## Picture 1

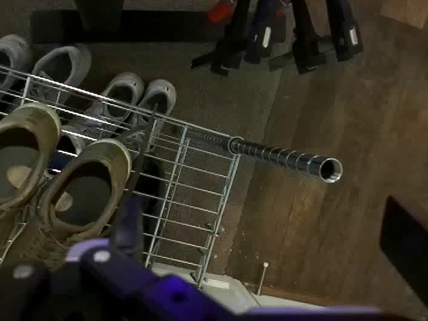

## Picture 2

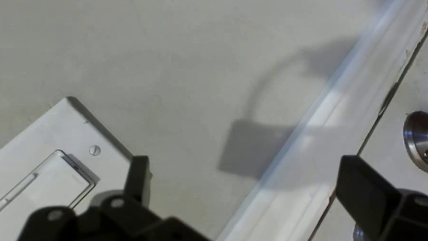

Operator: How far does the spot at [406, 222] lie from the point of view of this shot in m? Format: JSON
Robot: {"value_m": 0.10}
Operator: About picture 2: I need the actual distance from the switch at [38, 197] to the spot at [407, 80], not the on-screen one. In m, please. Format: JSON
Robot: {"value_m": 0.42}
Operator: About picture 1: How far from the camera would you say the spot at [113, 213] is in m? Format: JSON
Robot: {"value_m": 0.61}
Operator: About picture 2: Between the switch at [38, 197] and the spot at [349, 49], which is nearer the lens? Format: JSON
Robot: {"value": "switch at [38, 197]"}
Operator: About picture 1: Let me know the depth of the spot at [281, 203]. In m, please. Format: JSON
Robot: {"value_m": 1.51}
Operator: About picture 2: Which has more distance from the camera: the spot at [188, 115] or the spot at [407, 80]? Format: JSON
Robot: {"value": "spot at [407, 80]"}
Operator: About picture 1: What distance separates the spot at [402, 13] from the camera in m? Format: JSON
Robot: {"value_m": 1.55}
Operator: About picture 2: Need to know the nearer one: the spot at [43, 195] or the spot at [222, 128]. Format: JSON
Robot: {"value": "spot at [43, 195]"}
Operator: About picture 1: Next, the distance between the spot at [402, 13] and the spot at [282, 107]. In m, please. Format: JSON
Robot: {"value_m": 0.52}
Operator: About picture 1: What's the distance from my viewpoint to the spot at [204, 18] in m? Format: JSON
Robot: {"value_m": 1.30}
